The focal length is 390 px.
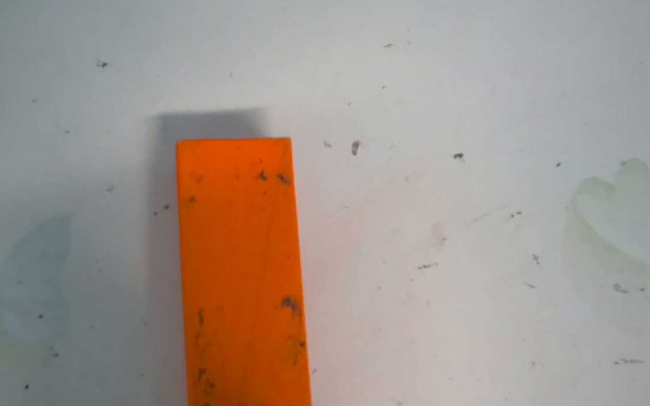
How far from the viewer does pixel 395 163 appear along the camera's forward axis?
12.0 cm

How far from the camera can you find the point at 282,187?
92 millimetres

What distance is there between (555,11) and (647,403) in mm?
120

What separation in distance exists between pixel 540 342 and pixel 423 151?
63mm

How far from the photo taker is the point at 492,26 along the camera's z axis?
143 millimetres

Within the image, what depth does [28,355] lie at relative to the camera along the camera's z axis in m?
0.08

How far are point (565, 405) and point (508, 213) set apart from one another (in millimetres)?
55

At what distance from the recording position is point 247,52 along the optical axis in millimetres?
113

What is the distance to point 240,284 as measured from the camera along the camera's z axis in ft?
0.27

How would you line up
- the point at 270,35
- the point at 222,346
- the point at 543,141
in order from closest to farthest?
the point at 222,346 < the point at 270,35 < the point at 543,141

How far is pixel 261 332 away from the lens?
0.08 m

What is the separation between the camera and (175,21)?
0.354 feet

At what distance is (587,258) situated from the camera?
0.14 meters

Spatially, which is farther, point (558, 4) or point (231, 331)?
point (558, 4)

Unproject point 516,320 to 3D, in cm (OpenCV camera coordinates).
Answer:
(5.5, 3.3, 12.2)

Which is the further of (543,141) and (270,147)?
(543,141)

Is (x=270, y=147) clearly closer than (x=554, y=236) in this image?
Yes

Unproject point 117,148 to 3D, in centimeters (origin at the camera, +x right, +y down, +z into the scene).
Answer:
(-5.3, -1.3, 9.5)

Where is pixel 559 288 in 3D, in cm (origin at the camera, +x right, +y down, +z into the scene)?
(6.9, 2.5, 13.0)

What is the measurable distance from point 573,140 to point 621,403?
0.08 metres

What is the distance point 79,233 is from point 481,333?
0.11 m

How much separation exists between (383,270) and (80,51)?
0.10 m

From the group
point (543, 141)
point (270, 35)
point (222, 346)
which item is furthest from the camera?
point (543, 141)
